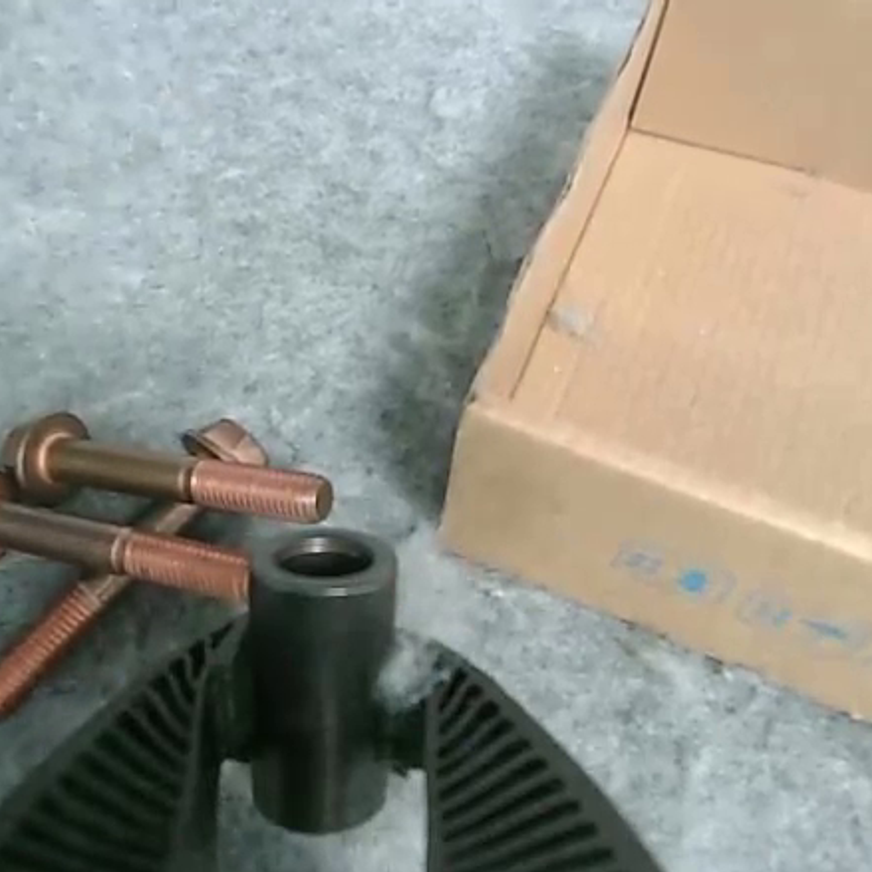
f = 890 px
[request] What width must the gripper clear to close on the black sleeve in cm? Answer in JSON.
[reply] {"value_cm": 1.8}
[request] Nearer to camera: the black sleeve, or the cardboard box? Answer in JSON.
[reply] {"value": "black sleeve"}
[request] Please tell me how long the black sleeve is. I need it in cm. Answer in JSON.
[reply] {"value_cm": 4.1}
[request] Distance between the black sleeve @ x=318, y=668 and the cardboard box @ x=785, y=338 please
I need it in cm. Answer in JSON.
[reply] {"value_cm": 16.0}
